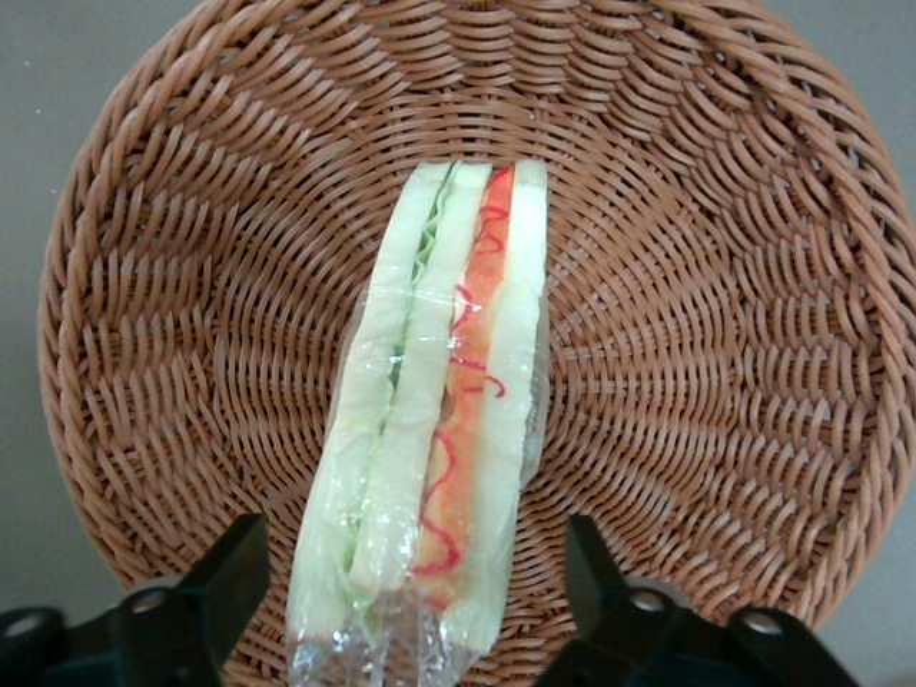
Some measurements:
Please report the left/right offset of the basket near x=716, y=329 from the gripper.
Right 11.1 centimetres.
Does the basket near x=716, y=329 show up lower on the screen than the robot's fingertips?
No.
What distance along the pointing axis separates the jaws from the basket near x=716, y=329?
Around 6.0 centimetres.
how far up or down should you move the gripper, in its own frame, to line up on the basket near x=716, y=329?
Up 5.1 centimetres.
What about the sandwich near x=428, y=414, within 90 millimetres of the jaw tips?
Yes.
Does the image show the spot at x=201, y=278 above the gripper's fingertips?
Yes.
